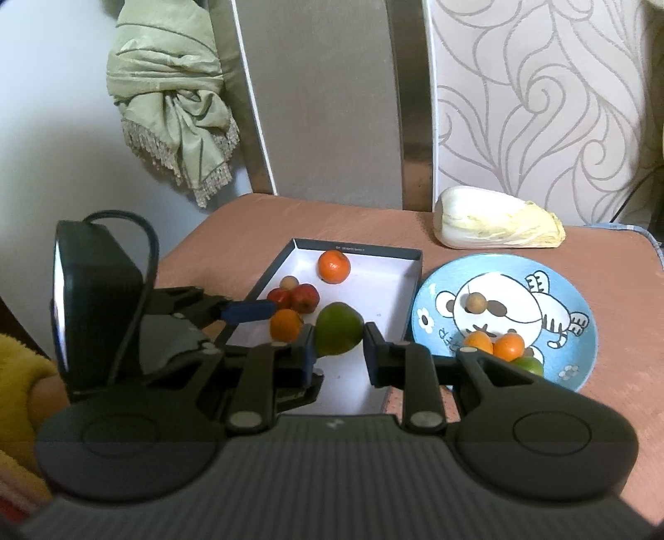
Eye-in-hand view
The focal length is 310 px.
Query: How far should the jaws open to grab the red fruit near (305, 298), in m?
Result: Approximately 0.032 m.
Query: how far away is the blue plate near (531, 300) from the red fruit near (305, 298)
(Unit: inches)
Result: Close to 10.4 in.
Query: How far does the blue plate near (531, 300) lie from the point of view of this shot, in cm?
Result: The blue plate near (531, 300) sits about 30.7 cm away.
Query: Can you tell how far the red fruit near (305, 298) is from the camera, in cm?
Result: It's roughly 33.8 cm from the lens.
